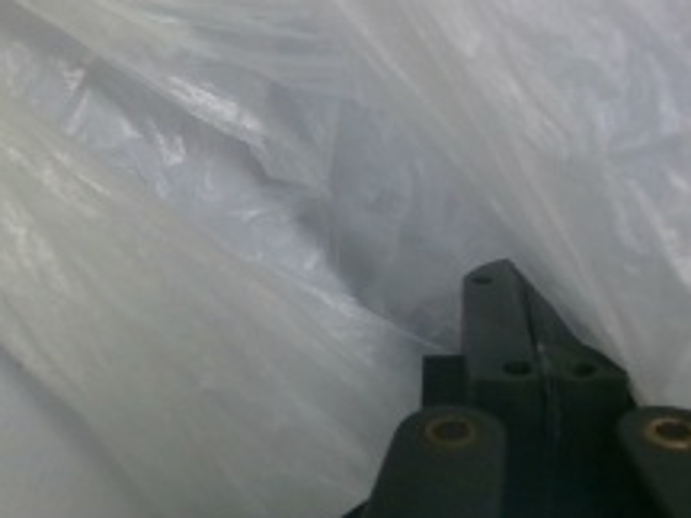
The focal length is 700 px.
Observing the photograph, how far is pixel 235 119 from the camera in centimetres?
13.3

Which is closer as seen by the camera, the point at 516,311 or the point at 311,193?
the point at 516,311

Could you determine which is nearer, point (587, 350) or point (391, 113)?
point (587, 350)

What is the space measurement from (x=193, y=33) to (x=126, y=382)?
67 millimetres

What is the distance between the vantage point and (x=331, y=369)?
117mm

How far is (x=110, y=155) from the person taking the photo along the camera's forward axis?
129mm

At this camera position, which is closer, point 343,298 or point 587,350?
point 587,350

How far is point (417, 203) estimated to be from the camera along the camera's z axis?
125 mm

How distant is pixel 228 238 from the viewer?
0.126m

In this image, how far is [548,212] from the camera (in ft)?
0.362

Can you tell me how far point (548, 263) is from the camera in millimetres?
107

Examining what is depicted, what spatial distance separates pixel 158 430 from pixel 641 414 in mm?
71

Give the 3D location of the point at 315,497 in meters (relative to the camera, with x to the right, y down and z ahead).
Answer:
(-0.004, 0.037, 0.109)

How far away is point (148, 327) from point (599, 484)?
7.3 cm

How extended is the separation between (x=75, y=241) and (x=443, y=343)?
63mm

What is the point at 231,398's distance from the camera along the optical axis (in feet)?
0.371

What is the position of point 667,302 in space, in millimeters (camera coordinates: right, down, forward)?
(48, 6, 99)

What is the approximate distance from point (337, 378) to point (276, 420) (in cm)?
1.2

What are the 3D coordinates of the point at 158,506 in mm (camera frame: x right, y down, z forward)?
(-27, 37, 107)

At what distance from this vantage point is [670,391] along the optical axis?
90 millimetres

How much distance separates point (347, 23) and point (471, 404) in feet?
0.259
